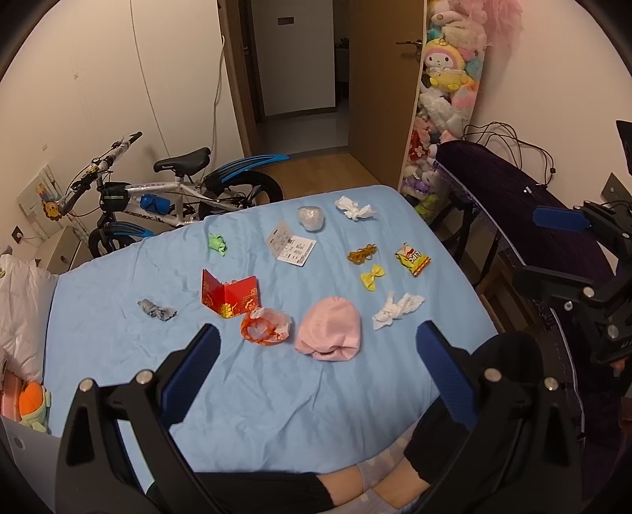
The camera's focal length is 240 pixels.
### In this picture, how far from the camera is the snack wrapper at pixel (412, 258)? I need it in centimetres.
approximately 54.0 cm

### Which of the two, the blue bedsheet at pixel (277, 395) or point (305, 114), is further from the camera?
point (305, 114)

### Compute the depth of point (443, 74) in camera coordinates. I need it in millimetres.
approximately 591 mm

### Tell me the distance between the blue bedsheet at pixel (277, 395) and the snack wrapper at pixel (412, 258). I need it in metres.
approximately 0.417 m

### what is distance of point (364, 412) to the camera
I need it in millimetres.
approximately 368 mm

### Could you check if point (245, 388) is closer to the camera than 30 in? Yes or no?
yes

